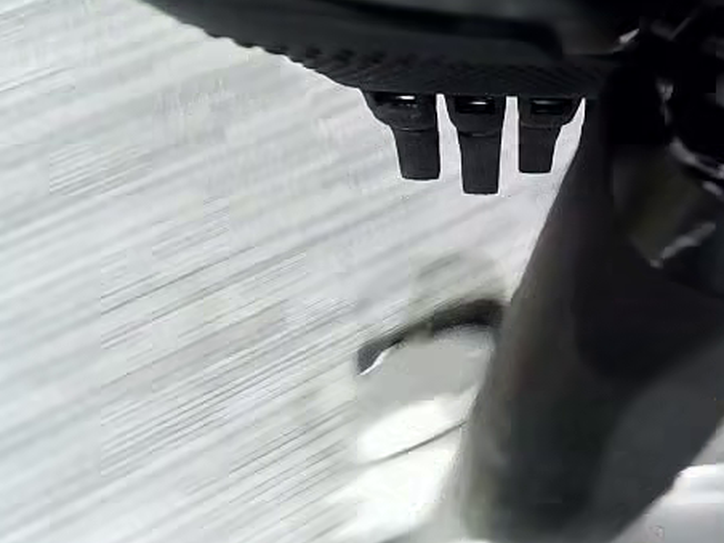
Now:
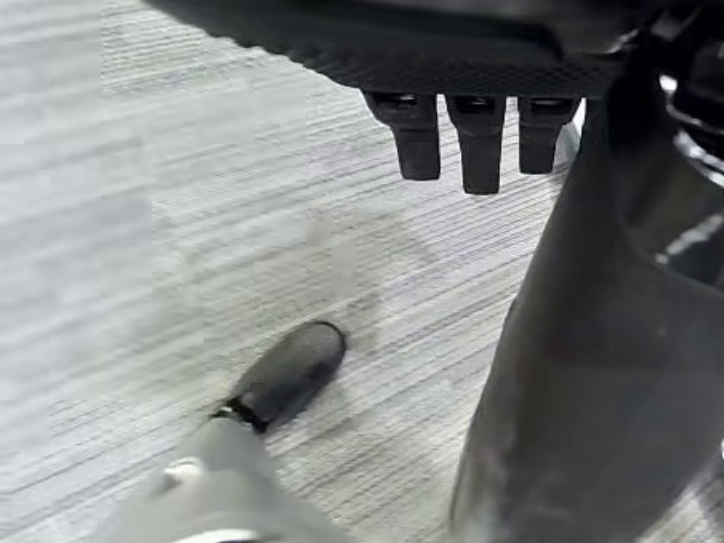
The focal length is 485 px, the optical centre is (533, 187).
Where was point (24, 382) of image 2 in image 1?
[133, 179]
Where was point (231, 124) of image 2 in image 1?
out of view
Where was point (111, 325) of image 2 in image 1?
[198, 133]
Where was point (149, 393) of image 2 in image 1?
[238, 185]
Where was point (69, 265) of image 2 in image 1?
[157, 87]
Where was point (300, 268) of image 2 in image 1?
hidden
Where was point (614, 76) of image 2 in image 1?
on the gripper
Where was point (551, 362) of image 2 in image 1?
on the gripper
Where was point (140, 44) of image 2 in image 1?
out of view
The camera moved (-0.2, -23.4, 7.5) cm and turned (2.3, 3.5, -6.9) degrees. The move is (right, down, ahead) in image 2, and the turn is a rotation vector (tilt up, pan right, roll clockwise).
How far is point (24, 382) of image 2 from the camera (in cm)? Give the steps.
Match in image 1: (133, 179)
Lens distortion: small
With the camera's turn undone = (133, 179) rotated by (-2.3, -3.5, 6.9) degrees = (84, 146)
Parallax in y = 146 - 382 = -236 px
Pixels from centre = 146 - 187 = -41 px
Depth = (focal length * move down - pixels from centre * move ahead) / parallax = (485 * (-23.4) - (-41) * 7.5) / (-236) = (-11349 - (-307.5)) / (-236) = -11041.5 / (-236) = 46.8 cm
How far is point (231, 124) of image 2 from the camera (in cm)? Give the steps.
Match in image 1: out of view, so can't triangulate
Depth by eye ~ 57.3 cm
